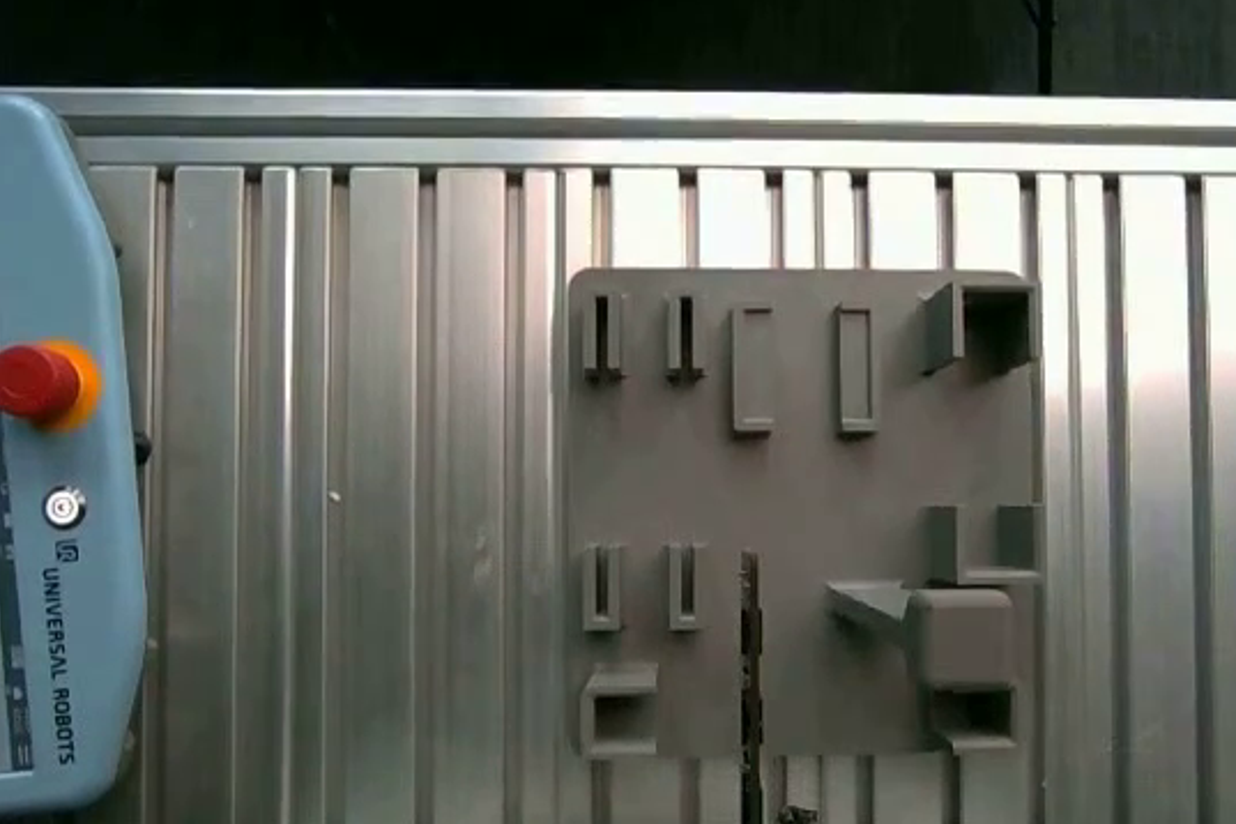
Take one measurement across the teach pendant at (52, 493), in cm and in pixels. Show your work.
True size: about 28.4 cm
Edge pixels: (52, 116), (52, 809)
Size in the image = 809 - 116 = 693 px
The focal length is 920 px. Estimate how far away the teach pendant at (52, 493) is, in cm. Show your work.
Depth = focal length * true size / size in the image = 920 * 28.4 / 693 = 37.7 cm
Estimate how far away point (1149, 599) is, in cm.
41.7
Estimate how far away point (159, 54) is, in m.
1.223
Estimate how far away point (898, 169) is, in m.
0.422
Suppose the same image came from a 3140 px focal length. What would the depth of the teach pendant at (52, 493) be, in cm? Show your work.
Depth = focal length * true size / size in the image = 3140 * 28.4 / 693 = 128.7 cm
